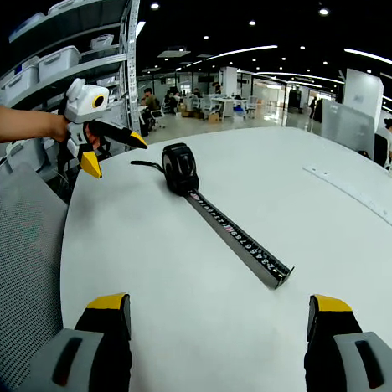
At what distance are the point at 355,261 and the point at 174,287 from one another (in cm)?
25.0

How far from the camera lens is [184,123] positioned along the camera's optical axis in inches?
176.69

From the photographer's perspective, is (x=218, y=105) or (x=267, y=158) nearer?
(x=267, y=158)

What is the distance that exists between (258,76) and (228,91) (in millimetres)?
1343

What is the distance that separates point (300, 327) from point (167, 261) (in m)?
0.171

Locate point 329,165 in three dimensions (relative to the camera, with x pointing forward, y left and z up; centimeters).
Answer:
(43.4, -41.2, 10.7)

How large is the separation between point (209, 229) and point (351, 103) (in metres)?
5.323

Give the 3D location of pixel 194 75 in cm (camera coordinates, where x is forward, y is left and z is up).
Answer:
(535.9, 23.1, 435.8)

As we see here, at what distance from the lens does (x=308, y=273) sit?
16.7cm

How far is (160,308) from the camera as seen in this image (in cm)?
15.5

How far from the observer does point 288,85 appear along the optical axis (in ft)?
15.490

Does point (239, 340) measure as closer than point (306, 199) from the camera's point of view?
Yes

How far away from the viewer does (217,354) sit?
10.9 centimetres

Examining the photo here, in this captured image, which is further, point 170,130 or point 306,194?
point 170,130

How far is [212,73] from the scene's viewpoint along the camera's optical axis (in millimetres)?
5343

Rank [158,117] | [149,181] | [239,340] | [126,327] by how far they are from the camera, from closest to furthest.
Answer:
[126,327]
[239,340]
[149,181]
[158,117]

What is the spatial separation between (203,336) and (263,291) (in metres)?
0.081

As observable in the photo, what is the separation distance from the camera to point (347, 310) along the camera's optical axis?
56mm

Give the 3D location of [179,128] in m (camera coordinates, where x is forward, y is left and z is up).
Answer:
(4.062, 0.426, 1.626)

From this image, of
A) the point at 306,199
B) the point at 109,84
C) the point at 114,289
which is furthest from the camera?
the point at 109,84

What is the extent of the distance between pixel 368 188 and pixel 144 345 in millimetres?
594

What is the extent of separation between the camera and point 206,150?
53.4 centimetres

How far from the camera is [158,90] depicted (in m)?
5.346
